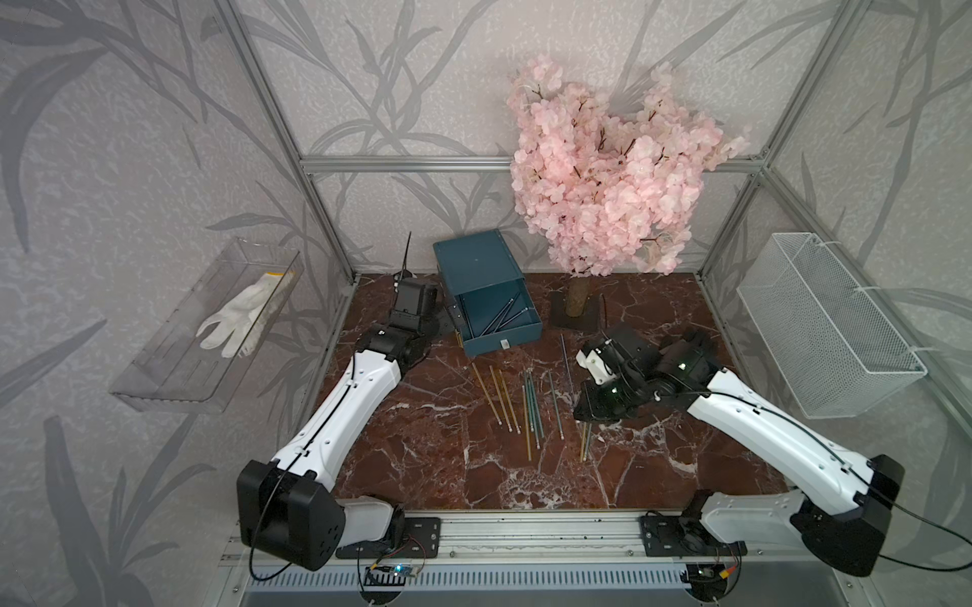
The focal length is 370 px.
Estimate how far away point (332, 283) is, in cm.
118.5
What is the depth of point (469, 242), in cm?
100.0
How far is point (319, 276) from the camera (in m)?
1.11
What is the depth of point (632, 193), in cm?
62.1
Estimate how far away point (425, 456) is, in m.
0.86
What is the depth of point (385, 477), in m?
0.83
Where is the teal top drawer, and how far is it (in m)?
(503, 316), 0.913 m
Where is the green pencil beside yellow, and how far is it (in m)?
(587, 450), 0.863 m
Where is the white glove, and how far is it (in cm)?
(242, 322), 68.5 cm
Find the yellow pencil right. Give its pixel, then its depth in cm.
(585, 427), 89.9 cm
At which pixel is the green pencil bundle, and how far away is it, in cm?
(533, 401), 93.7 cm
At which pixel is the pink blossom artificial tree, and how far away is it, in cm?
(603, 191), 63.5 cm
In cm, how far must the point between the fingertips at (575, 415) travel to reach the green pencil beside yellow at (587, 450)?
20.7
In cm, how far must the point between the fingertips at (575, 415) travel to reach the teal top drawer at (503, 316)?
30.7
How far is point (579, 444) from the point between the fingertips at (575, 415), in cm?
20.4
